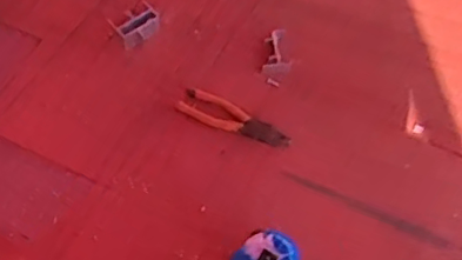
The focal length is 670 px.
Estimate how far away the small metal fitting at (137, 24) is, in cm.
106.8
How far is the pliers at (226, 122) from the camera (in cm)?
98.0
